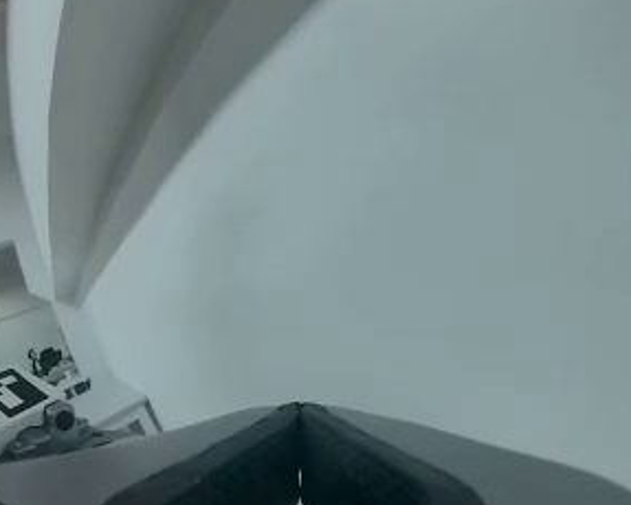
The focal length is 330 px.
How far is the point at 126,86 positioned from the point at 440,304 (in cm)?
60.8

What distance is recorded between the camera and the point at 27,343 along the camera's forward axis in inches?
238.87

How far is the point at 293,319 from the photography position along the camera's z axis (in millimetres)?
453

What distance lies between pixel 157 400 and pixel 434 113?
1.540 meters

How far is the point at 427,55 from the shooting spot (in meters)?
0.234

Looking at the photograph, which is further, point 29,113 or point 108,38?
point 29,113

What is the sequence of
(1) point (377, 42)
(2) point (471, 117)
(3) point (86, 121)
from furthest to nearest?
1. (3) point (86, 121)
2. (1) point (377, 42)
3. (2) point (471, 117)

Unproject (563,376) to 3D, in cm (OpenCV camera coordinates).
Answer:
(20.5, 10.2, 23.0)

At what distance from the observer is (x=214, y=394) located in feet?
2.533

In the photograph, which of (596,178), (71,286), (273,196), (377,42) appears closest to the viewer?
(596,178)

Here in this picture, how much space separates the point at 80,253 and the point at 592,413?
182.4cm

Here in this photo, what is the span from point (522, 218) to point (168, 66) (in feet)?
1.817

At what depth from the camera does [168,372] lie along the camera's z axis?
1.012m

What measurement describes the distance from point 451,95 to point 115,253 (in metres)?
1.134

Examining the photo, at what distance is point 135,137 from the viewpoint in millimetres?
646

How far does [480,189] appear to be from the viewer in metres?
0.241

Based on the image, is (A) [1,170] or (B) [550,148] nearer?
(B) [550,148]

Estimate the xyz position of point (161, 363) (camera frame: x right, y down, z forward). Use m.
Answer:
(-0.522, 0.380, 1.034)

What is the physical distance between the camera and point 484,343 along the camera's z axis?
27.5cm

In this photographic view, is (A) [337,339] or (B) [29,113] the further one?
(B) [29,113]

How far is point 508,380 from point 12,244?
3594 millimetres

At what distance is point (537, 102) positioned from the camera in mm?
194

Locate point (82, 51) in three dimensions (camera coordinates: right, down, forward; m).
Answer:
(-0.334, -0.291, 0.372)
